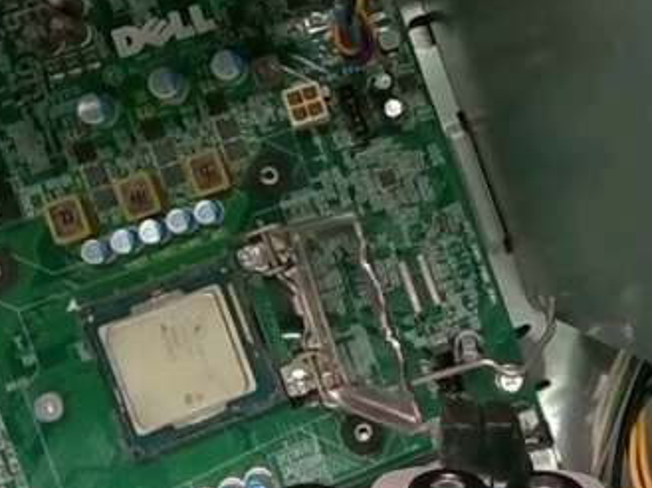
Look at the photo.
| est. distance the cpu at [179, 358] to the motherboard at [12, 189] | 6.2 cm |
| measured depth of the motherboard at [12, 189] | 21.7 cm |
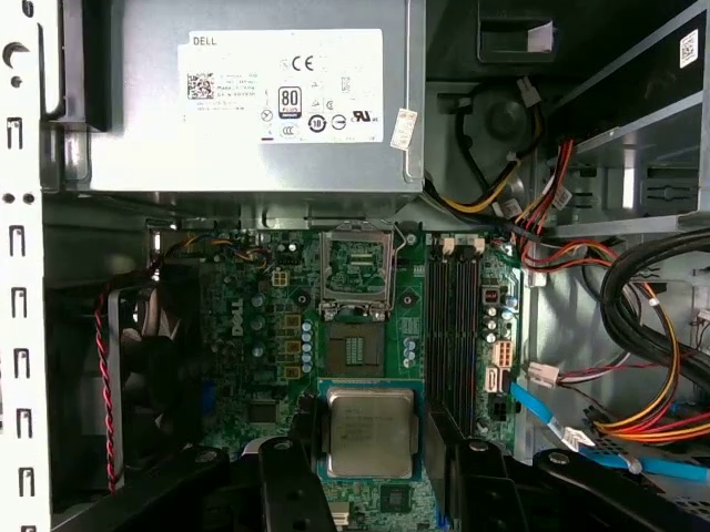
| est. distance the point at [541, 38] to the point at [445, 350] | 20.4 cm |
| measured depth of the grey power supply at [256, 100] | 16.7 cm |
